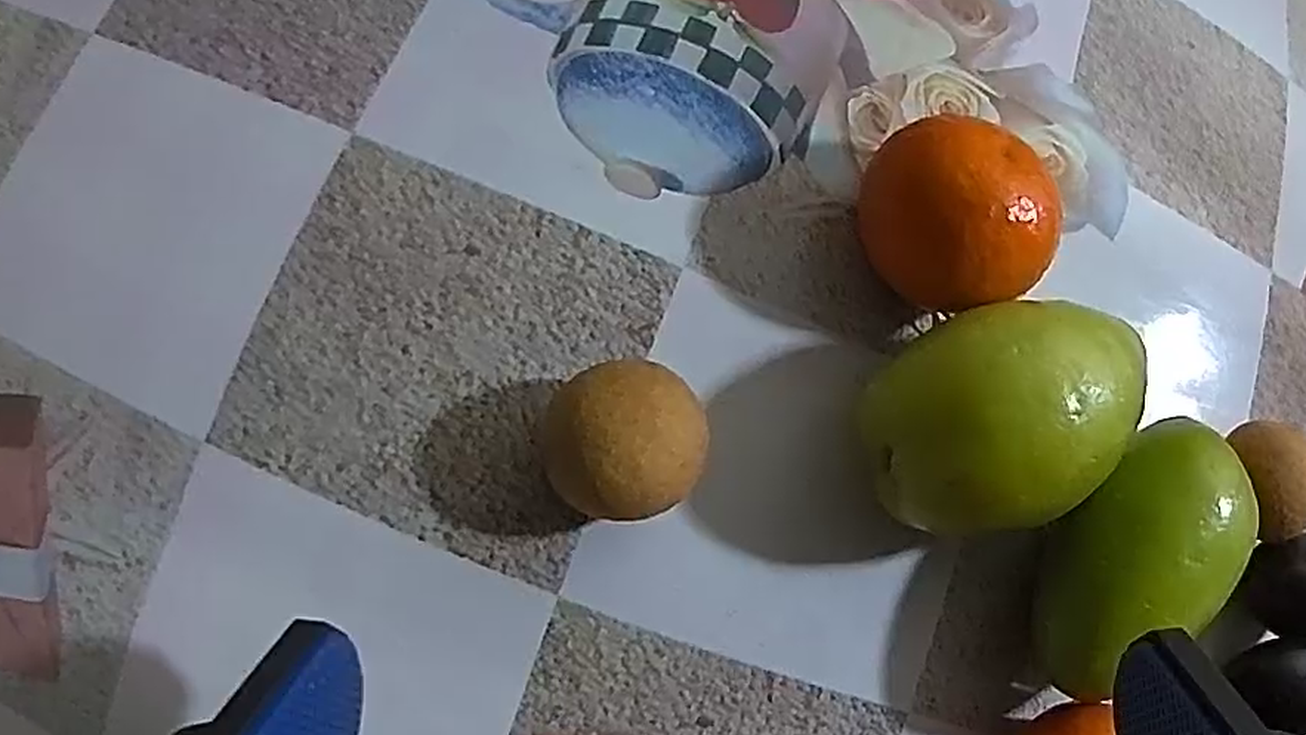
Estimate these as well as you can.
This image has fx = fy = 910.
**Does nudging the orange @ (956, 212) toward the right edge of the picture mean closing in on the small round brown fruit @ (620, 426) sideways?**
no

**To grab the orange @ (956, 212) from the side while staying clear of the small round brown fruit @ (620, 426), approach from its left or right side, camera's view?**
right

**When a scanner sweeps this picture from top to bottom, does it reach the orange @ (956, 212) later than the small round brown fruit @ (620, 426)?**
no

